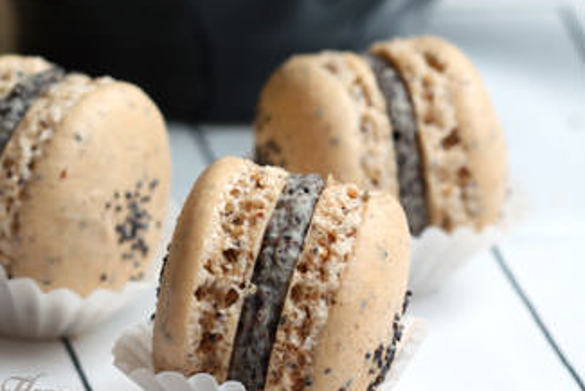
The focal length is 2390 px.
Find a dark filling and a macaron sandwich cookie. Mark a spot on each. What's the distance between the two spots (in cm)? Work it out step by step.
Dark filling: pixel (272, 280), depth ≈ 34.1 cm
Macaron sandwich cookie: pixel (42, 175), depth ≈ 36.6 cm
Difference in the image plane ≈ 3.7 cm
Depth difference = 36.6 − 34.1 = 2.5 cm
Total distance = √(difference in the image plane² + depth difference²) = √(3.7² + 2.5²) = 4.5 cm
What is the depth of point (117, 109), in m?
0.37
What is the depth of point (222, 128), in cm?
45.2
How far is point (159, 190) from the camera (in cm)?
38.1
